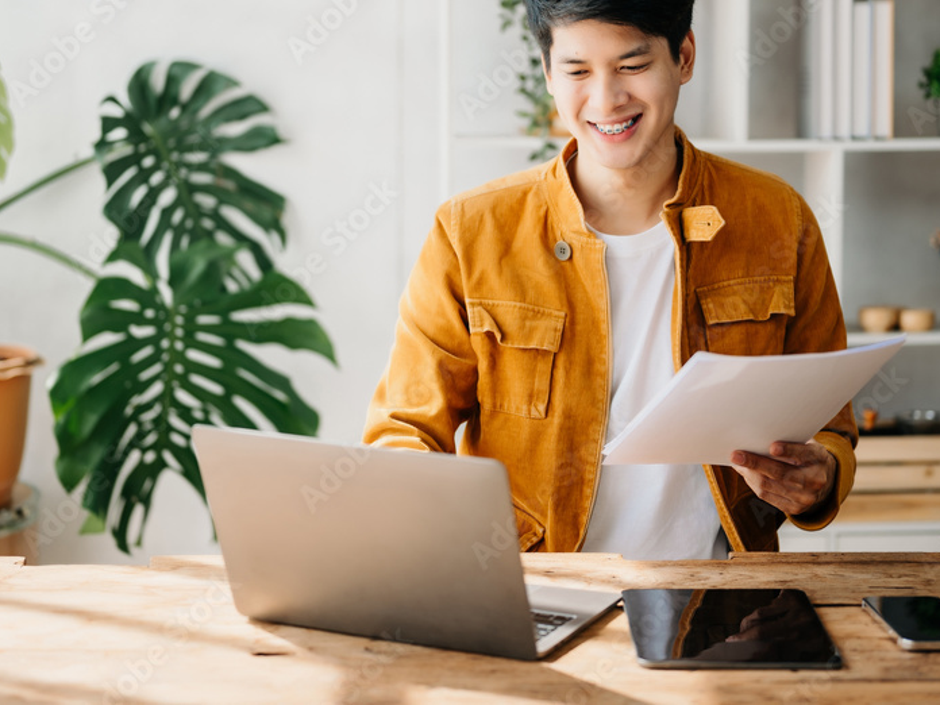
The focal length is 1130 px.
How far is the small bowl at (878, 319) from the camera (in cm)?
280.7
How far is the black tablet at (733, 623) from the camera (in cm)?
108.5
